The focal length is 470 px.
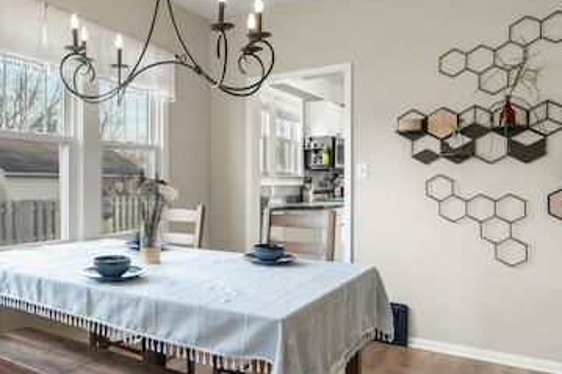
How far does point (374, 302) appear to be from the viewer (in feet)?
7.31

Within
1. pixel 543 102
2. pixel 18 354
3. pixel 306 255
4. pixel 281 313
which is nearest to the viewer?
pixel 281 313

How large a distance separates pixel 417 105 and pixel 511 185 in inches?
31.3

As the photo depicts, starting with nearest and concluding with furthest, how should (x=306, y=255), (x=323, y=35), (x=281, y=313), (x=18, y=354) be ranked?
(x=281, y=313) < (x=18, y=354) < (x=306, y=255) < (x=323, y=35)

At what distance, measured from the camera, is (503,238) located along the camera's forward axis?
3390 mm

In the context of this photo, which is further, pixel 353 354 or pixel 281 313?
pixel 353 354

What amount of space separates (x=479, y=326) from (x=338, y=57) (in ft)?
7.09

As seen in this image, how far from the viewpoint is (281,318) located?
1431 millimetres

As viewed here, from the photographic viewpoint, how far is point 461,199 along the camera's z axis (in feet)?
11.4

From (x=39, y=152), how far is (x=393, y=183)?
2.49 metres

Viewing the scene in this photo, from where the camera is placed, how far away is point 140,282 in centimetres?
181

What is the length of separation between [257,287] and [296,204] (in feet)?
14.3

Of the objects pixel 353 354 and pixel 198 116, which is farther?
pixel 198 116

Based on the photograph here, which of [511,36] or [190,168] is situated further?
[190,168]

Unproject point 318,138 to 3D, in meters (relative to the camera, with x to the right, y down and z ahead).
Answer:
(0.47, -0.67, 6.62)

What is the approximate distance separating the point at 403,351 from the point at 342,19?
250cm

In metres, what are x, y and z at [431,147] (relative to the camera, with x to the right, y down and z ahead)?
(1.03, -0.28, 3.54)

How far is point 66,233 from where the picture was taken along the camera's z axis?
2.86 metres

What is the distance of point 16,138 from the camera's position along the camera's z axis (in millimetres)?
2494

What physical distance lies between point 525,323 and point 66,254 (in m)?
2.89

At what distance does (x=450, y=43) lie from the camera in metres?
3.47

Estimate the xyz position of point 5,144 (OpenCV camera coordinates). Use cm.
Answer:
(-159, -24, 247)

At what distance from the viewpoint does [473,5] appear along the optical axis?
134 inches
